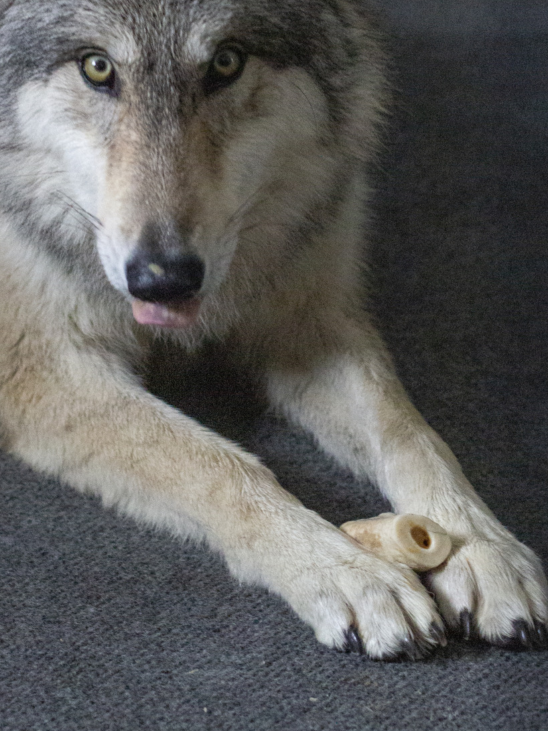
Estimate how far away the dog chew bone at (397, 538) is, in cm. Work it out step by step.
Opposite edges: (343, 523), (446, 559)
True size ≈ 5.6 cm
Size in the image = √((446 − 343)² + (559 − 523)²) = 109 px
Focal length ≈ 4300 px
Depth = focal length × true size / size in the image = 4300 × 5.6 / 109 = 220.9 cm
